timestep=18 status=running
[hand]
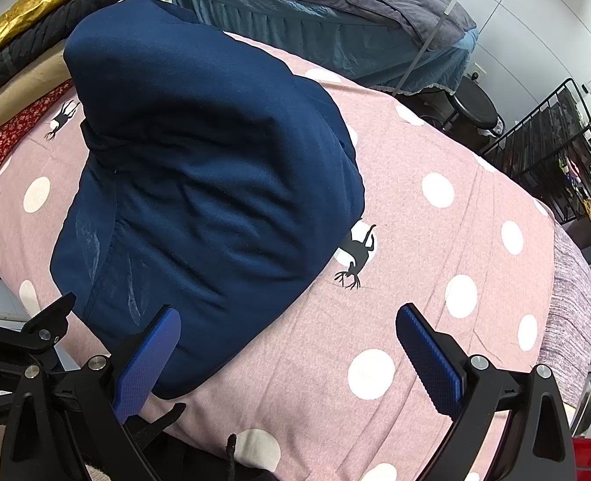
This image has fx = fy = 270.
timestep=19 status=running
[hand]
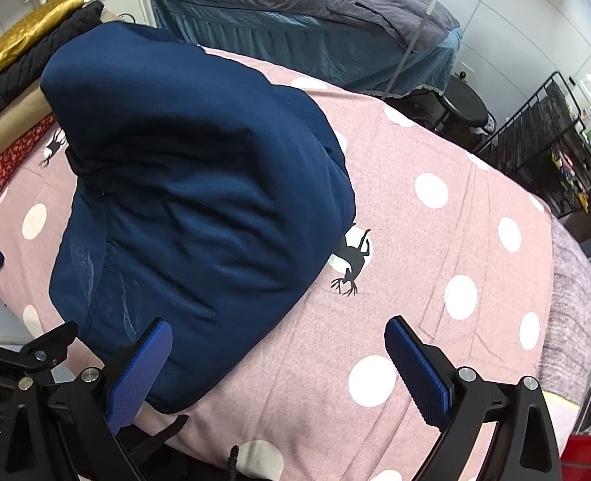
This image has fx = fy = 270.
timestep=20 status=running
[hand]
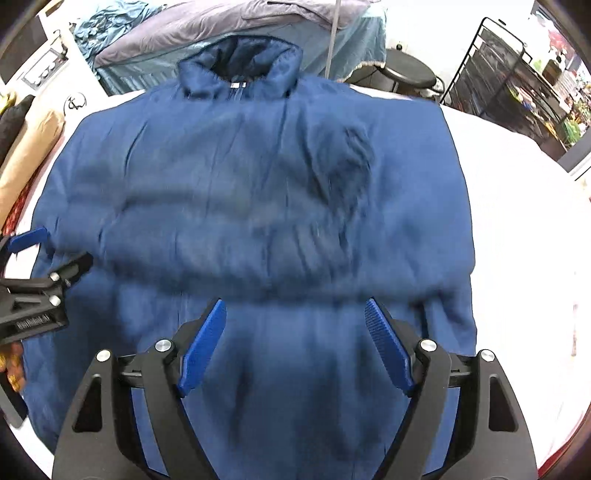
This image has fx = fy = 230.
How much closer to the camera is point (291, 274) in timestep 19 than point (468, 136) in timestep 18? 91.4 centimetres.
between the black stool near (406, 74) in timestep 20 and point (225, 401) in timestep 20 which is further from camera The black stool near (406, 74) in timestep 20.
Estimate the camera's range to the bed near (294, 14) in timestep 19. About 72.2 centimetres.
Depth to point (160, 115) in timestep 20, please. About 19.4 centimetres.
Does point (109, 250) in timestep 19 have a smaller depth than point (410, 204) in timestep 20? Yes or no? No.
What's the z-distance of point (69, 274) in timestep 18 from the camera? About 20.0 centimetres.
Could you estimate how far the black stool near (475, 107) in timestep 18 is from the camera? About 88.1 centimetres.
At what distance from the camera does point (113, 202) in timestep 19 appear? About 18.7 centimetres.
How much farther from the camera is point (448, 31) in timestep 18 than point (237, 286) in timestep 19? 34.3 centimetres.
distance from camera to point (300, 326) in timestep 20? About 16.6 centimetres.
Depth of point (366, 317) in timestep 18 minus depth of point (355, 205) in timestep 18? About 6.7 centimetres.
